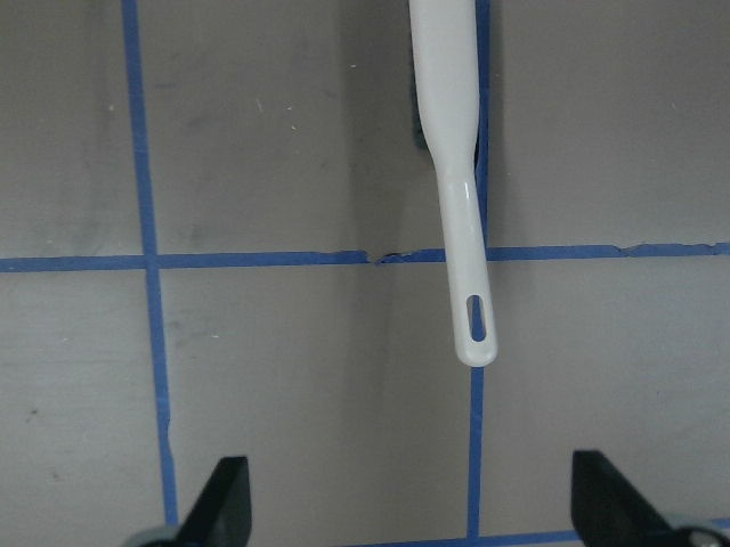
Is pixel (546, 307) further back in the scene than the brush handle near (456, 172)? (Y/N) Y
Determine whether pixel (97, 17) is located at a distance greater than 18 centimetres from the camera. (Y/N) Y
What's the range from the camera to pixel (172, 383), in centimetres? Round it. around 39 centimetres
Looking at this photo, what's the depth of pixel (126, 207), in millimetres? around 365 millimetres
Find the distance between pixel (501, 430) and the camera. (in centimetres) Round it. around 42 centimetres
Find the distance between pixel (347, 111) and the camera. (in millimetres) around 366 millimetres
